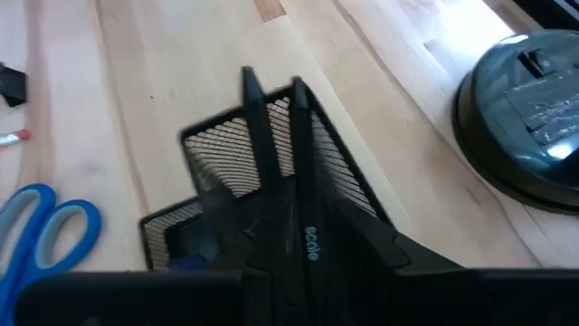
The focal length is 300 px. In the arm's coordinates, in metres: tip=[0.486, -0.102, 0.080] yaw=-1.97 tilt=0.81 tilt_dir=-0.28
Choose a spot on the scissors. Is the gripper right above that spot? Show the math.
Scissors: at (33, 266)
Where the gripper would land: (316, 211)
Offset right in the image ≈ -0.182 m
Offset up in the image ≈ -0.013 m
Image right, in the arm's axes = (cos(yaw), sin(yaw)) = (cos(-1.97), sin(-1.97)) = (-0.389, -0.921)
Image up, in the arm's axes = (-sin(yaw), cos(yaw)) = (0.921, -0.389)
Move = offset right * image right + offset up * image up = -0.182 * (-0.389, -0.921) + (-0.013) * (0.921, -0.389) = (0.059, 0.173) m
Goal = tip + move = (0.486, -0.102) + (0.059, 0.173) = (0.545, 0.071) m
Distance to move = sqrt(0.059^2 + 0.173^2) = 0.183 m
Lined up (within 0.02 m)? 0.183 >= 0.02, so no
